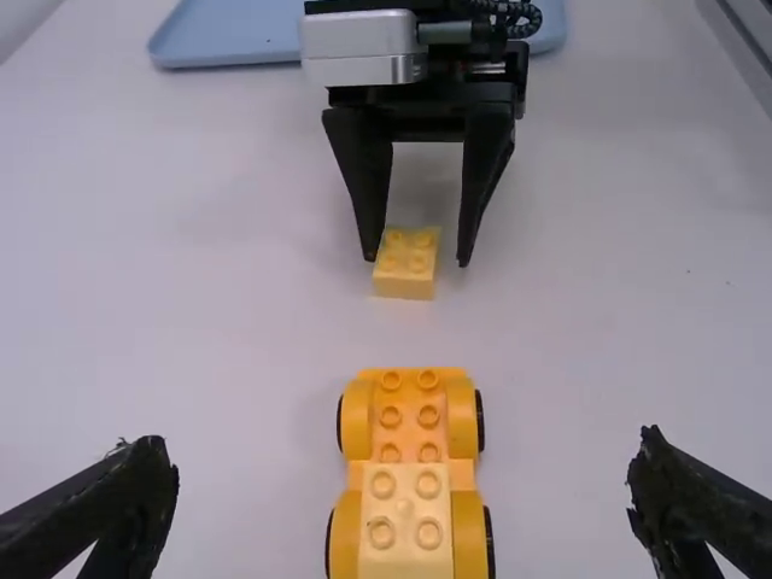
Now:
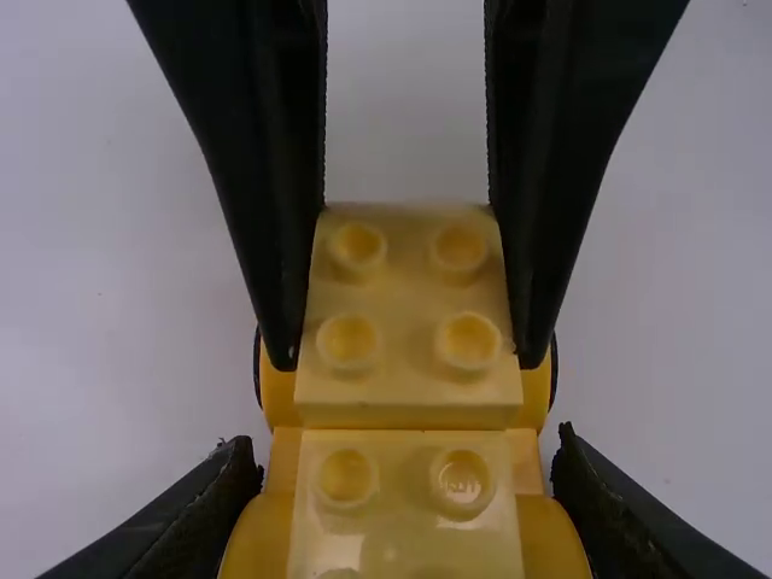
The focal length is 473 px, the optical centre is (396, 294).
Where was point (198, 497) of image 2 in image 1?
on the gripper
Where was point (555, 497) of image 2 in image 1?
on the gripper
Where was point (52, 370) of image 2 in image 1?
[254, 425]
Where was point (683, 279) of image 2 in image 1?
[614, 374]
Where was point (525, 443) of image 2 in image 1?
moved
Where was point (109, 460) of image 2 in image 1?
[290, 475]
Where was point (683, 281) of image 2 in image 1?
[613, 376]
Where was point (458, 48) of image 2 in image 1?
hidden
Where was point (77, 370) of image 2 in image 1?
[267, 425]
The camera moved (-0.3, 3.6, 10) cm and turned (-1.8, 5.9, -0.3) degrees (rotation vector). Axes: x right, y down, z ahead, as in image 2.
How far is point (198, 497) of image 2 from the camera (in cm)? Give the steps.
Match in image 1: it moves with the camera, so can't triangulate
Depth ≈ 7.0 cm
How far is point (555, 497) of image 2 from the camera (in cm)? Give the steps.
Match in image 1: it moves with the camera, so can't triangulate
Depth ≈ 6.8 cm
